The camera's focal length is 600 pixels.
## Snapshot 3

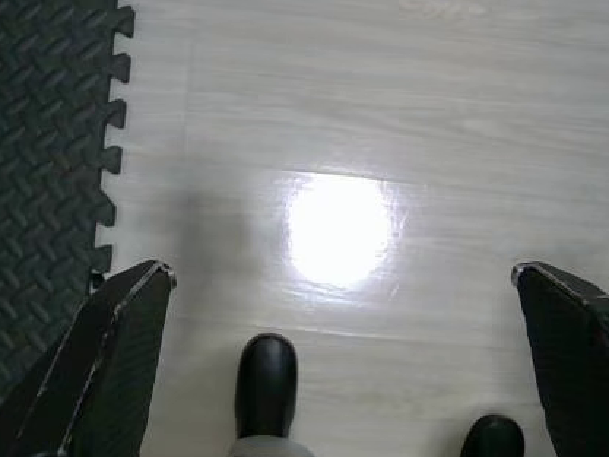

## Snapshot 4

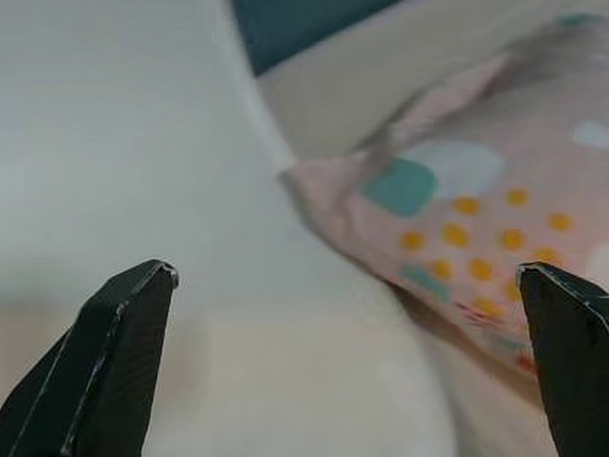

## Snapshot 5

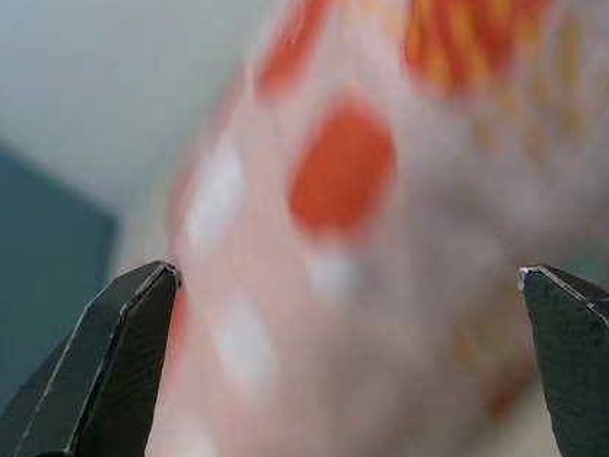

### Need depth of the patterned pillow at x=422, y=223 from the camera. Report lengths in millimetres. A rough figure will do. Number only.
222

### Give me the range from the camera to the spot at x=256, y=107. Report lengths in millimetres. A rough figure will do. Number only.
314

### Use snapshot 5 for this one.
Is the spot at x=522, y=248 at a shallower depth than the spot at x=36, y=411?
No

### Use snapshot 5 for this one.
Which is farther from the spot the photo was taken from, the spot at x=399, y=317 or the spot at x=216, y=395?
spot at x=216, y=395

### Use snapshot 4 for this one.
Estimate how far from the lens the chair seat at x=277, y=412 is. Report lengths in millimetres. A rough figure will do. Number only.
371

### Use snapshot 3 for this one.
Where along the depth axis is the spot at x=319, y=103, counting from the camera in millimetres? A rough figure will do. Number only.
686

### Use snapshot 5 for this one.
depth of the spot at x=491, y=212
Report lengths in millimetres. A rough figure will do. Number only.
215

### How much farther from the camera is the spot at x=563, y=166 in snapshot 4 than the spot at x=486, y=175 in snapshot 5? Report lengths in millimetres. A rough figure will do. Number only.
141

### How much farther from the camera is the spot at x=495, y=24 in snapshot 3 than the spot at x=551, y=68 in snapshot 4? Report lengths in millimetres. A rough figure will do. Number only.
246

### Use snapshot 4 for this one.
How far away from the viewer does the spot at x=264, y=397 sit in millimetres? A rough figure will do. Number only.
376

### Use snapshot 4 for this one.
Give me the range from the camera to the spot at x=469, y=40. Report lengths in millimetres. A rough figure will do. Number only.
707

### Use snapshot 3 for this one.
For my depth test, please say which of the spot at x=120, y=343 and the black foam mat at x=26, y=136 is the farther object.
black foam mat at x=26, y=136

